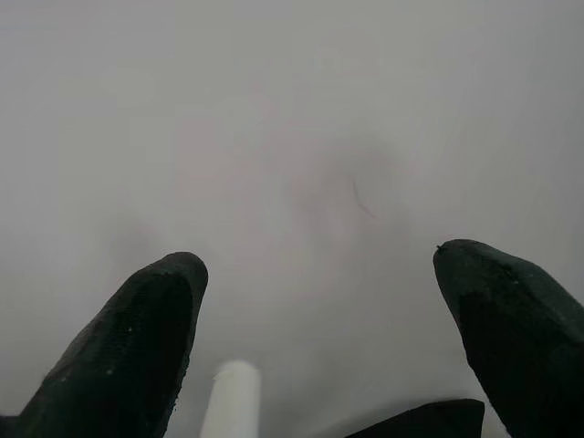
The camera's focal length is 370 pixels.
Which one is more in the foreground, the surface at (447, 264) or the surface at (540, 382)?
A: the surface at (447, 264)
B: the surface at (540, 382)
B
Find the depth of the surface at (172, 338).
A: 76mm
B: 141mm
A
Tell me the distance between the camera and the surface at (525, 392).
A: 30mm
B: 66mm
B
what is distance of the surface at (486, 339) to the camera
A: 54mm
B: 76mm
B
